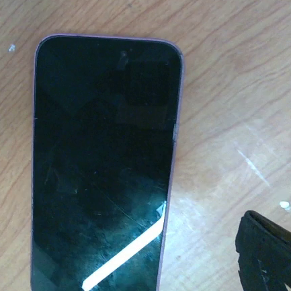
Say the depth of the purple-edged phone at [104, 163]. Use cm.
13 cm.
